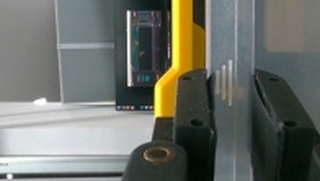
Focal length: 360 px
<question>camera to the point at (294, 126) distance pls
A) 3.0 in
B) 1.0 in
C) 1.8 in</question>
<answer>A) 3.0 in</answer>
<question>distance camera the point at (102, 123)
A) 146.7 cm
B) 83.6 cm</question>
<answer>A) 146.7 cm</answer>
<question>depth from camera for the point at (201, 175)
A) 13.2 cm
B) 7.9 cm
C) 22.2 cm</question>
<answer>B) 7.9 cm</answer>
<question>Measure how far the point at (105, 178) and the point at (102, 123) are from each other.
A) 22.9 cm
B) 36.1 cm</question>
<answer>A) 22.9 cm</answer>
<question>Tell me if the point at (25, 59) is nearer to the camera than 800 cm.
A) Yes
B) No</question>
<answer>A) Yes</answer>
